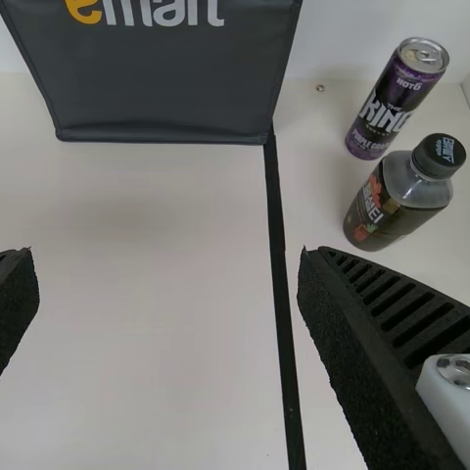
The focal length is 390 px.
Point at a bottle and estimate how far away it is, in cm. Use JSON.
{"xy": [406, 190], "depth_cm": 36.4}
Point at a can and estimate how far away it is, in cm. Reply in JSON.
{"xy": [417, 64], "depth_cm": 40.3}
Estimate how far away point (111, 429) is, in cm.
38.4
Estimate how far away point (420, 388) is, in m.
0.063
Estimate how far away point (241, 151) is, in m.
0.533
